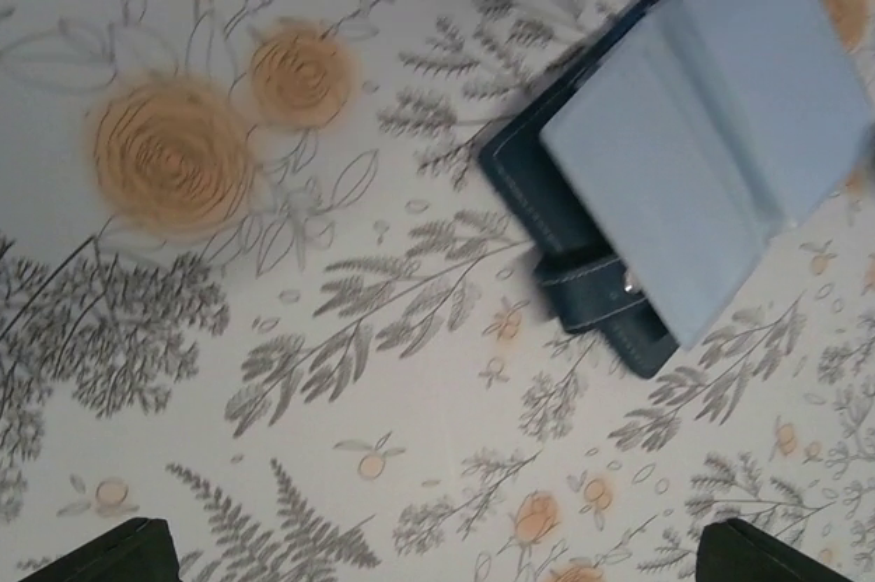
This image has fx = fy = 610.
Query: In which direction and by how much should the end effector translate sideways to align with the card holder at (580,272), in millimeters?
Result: right by 45
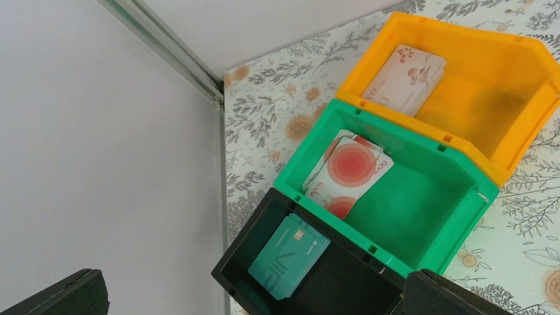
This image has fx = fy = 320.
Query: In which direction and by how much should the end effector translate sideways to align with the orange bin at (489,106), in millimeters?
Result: right by 260
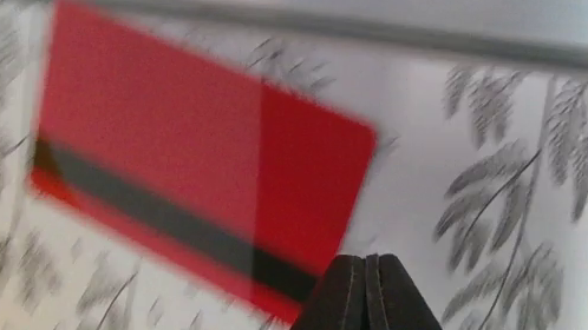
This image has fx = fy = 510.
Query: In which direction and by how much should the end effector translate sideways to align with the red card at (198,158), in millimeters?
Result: left by 40
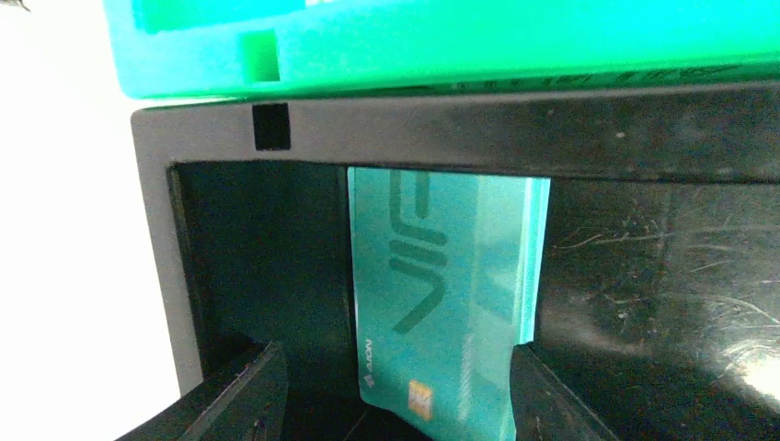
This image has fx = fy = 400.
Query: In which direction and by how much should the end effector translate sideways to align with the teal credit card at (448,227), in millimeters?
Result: right by 14
